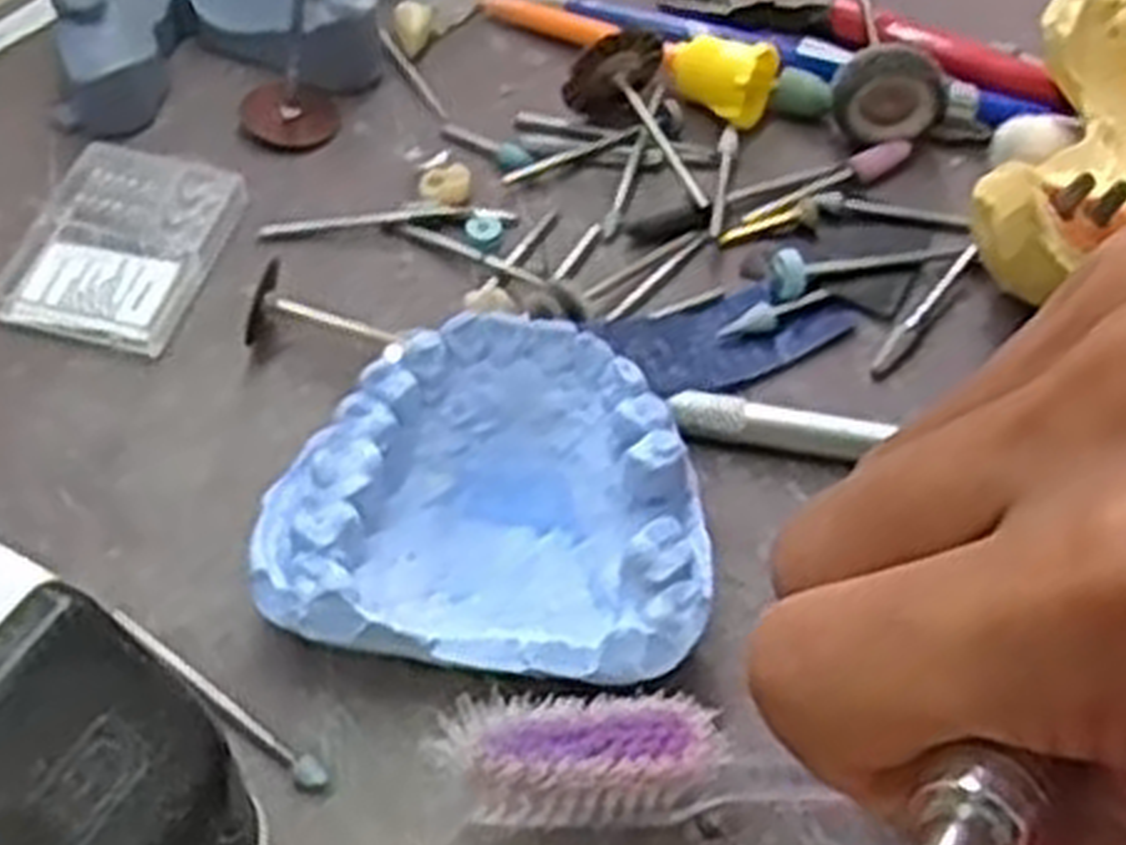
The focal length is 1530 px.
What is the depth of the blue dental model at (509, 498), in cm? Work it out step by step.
Edge pixels: (247, 557), (715, 560)
Actual span ≈ 7.6 cm
Span in pixels = √((715 - 247)² + (560 - 557)²) = 468 px
Depth = focal length × actual span / span in pixels = 1530 × 7.6 / 468 = 24.8 cm
